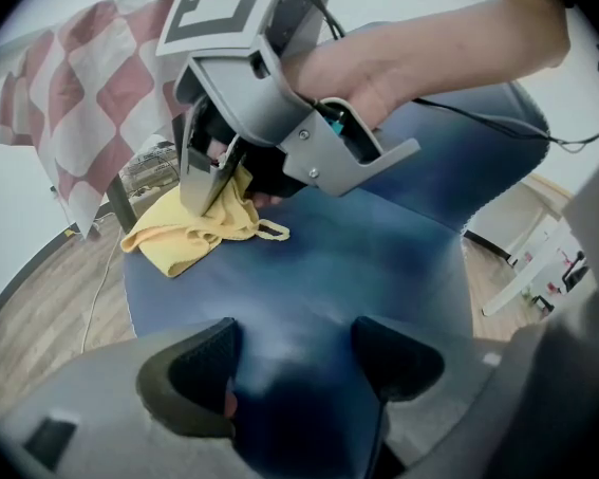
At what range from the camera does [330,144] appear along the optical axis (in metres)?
0.091

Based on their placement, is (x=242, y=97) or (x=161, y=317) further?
(x=161, y=317)

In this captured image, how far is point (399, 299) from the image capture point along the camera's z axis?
127 millimetres

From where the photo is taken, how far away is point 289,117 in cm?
7.6

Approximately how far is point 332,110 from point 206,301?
16.7cm

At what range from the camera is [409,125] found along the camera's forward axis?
20.5 cm

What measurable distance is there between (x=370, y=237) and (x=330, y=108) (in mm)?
151

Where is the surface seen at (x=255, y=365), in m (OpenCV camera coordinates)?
(-0.027, 0.078, 0.081)

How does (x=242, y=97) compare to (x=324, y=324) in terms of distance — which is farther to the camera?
(x=324, y=324)

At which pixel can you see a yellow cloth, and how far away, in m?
(188, 228), 0.137 m

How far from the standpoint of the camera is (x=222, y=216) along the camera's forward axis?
141 mm

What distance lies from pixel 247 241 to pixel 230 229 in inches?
0.91

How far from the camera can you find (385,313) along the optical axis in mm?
116

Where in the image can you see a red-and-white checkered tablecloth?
(77, 90)

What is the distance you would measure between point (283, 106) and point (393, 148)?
0.075 meters

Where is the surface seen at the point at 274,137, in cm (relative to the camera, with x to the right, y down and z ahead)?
(-1.5, -6.0, 8.5)

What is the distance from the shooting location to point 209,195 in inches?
4.71

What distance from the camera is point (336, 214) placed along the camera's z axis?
22.6 centimetres

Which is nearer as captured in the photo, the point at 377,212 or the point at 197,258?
the point at 197,258

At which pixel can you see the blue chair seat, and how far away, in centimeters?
(353, 259), 16.0 centimeters
